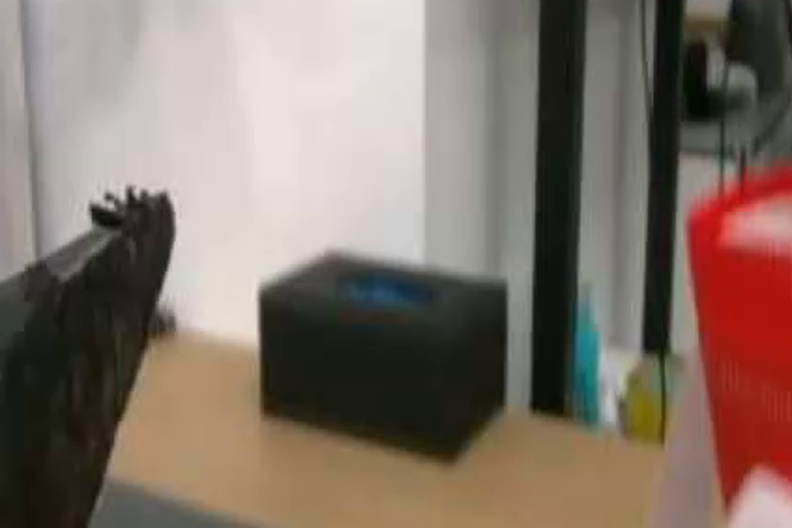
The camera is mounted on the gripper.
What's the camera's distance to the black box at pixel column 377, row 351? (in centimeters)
Around 78.5 centimeters
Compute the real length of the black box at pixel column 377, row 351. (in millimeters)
Around 225 millimeters
